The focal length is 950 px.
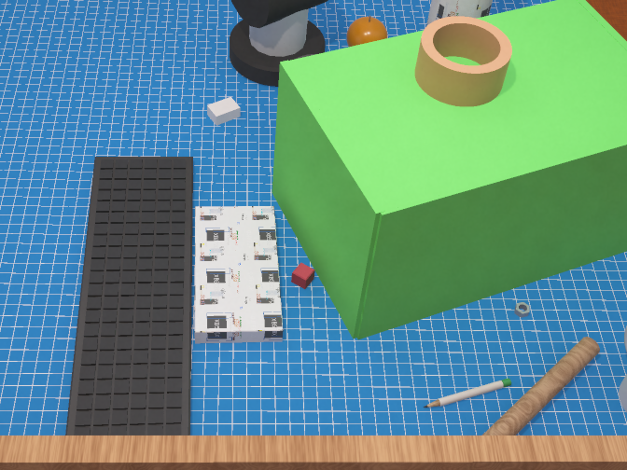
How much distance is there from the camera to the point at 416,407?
1064 mm

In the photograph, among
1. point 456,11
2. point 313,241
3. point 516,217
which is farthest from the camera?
point 456,11

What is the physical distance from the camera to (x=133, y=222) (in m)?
1.190

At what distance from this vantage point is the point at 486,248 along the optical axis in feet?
3.565

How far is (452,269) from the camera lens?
3.575 ft

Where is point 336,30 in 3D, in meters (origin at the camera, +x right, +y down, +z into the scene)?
(0.036, -0.322, 1.501)

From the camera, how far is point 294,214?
47.15 inches

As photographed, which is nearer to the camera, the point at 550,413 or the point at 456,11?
the point at 550,413

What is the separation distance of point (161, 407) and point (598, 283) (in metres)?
0.564

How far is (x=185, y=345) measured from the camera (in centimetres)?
107.9

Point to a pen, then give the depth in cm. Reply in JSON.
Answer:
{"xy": [470, 393], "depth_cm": 107.2}

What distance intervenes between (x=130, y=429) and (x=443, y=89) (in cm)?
50.1

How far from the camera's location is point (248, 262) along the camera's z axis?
3.779 ft

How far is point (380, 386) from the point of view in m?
1.079

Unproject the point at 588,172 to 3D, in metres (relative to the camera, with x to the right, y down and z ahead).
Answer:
(0.304, -0.069, 1.058)

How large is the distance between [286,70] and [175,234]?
25.4 cm

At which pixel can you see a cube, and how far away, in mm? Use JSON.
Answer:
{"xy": [302, 275], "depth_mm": 1149}

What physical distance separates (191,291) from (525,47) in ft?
1.628

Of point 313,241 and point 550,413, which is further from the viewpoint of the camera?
point 313,241
